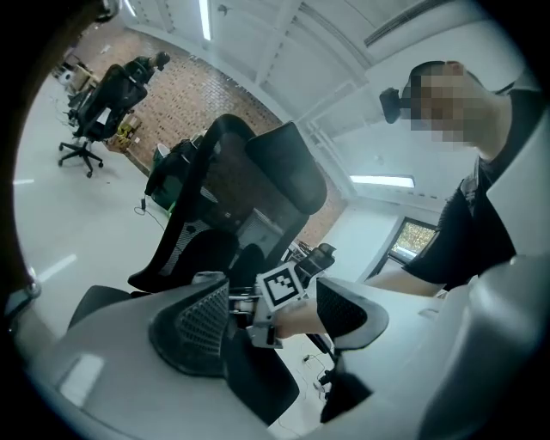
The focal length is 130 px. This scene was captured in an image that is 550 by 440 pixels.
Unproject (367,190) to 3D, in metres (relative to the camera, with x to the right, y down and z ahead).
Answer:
(2.313, -0.740, 2.851)

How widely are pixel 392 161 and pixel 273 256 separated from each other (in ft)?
8.511

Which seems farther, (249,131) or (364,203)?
(364,203)

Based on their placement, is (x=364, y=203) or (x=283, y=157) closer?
(x=283, y=157)

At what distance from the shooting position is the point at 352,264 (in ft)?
7.657

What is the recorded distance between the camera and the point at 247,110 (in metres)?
2.067

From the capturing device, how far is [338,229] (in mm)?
3152

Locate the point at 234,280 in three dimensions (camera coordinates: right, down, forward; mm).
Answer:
(-151, 222, 434)

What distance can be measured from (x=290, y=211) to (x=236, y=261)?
0.270 meters

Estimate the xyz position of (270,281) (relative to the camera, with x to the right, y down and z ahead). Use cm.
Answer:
(-0.9, 10.6, 20.9)

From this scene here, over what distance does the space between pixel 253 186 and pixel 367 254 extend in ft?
8.972

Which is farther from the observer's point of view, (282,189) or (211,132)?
(282,189)

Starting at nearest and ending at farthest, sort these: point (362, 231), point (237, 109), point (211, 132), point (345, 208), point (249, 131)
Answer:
point (211, 132) → point (249, 131) → point (237, 109) → point (362, 231) → point (345, 208)

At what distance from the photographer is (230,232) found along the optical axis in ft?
1.214

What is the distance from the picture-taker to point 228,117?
0.264 m

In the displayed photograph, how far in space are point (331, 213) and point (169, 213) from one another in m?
3.443

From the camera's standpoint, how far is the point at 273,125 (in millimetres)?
2290

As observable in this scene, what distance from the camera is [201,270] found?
1.123 ft

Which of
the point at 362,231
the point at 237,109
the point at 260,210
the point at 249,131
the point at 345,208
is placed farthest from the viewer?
the point at 345,208

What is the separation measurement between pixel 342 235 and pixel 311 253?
1266 mm

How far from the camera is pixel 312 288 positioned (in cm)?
262.7

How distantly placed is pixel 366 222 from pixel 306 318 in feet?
10.372

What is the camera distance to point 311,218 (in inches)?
122.75
